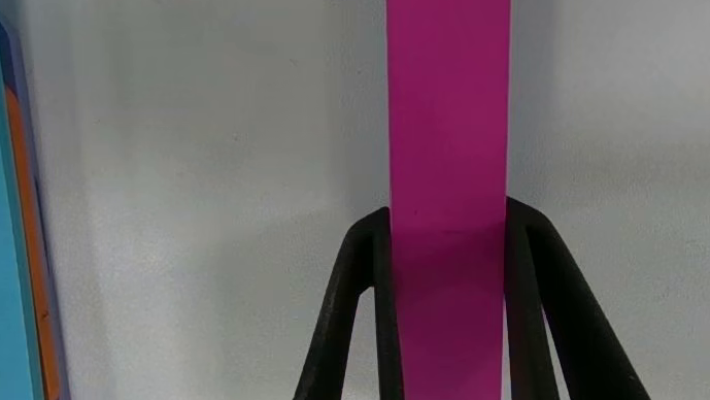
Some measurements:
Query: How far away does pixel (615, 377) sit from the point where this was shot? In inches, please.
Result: The depth is 3.4 inches.
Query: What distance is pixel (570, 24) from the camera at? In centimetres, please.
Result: The camera is 12.0 centimetres from pixel (570, 24).
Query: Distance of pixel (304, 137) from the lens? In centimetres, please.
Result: Depth: 12.6 centimetres.
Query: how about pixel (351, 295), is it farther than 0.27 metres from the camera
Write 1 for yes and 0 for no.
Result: 0
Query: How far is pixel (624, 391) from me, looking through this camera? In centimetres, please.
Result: I'd estimate 8.4 centimetres.
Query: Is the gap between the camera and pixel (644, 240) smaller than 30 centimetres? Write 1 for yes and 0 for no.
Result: 1
